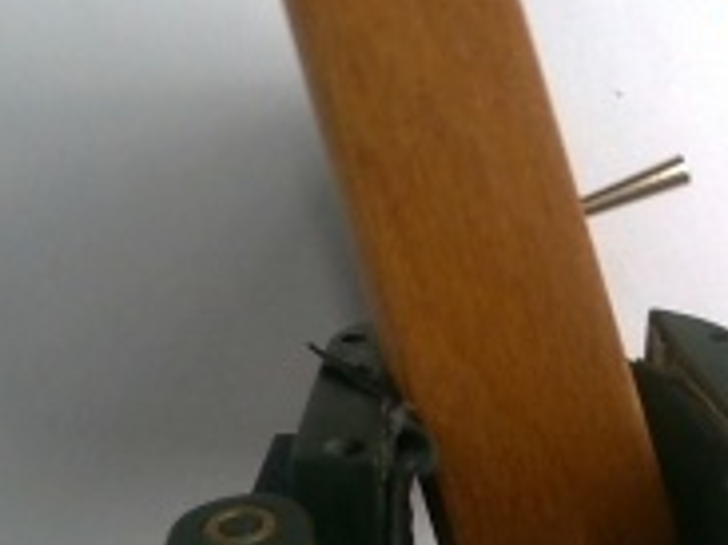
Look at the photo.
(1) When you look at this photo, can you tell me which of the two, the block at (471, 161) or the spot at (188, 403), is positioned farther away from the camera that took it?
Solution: the spot at (188, 403)
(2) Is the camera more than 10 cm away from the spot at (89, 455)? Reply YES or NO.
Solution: YES
